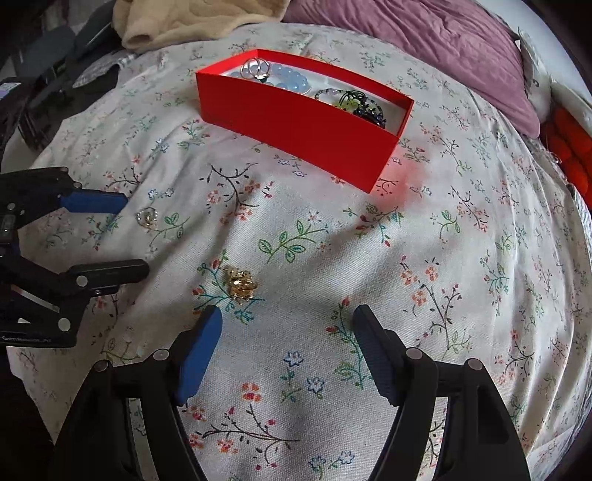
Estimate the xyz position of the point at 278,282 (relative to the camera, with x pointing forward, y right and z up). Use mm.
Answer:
(130, -6, -19)

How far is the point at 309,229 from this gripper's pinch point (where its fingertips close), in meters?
0.053

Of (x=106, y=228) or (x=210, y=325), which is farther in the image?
(x=106, y=228)

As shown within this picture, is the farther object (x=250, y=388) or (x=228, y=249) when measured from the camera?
(x=228, y=249)

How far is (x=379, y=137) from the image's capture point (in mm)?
124

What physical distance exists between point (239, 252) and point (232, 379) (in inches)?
2.89

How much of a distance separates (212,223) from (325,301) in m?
0.086

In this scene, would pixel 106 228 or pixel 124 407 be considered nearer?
pixel 124 407

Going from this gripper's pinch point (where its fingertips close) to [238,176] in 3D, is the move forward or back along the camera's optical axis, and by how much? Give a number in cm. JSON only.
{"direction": "forward", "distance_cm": 2.5}

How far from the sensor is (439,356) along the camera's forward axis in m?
0.108

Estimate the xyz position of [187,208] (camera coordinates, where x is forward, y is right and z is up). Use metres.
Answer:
(0.147, -0.071, 0.029)

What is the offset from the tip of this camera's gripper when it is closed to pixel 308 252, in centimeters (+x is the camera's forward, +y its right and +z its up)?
(0.9, 1.0, 3.5)

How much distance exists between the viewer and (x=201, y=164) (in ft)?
0.526

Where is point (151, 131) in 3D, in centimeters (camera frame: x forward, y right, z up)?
(17.7, -14.0, 12.0)

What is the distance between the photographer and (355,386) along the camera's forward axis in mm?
101

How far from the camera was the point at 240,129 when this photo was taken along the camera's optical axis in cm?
18.3

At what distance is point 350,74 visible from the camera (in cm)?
16.6

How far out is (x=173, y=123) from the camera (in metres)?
0.183

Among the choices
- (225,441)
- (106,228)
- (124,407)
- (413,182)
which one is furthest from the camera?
(413,182)

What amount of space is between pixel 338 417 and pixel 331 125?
177 millimetres

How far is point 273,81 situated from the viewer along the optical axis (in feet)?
0.574

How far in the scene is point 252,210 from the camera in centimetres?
14.4

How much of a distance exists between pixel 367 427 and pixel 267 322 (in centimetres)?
8.4

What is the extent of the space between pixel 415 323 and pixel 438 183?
0.446 feet

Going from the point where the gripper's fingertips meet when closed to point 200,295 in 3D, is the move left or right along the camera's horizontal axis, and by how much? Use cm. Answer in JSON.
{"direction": "left", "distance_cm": 5.2}

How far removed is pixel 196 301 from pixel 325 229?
90 millimetres

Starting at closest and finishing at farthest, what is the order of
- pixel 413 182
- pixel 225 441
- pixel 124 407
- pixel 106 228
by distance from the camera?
1. pixel 124 407
2. pixel 225 441
3. pixel 106 228
4. pixel 413 182
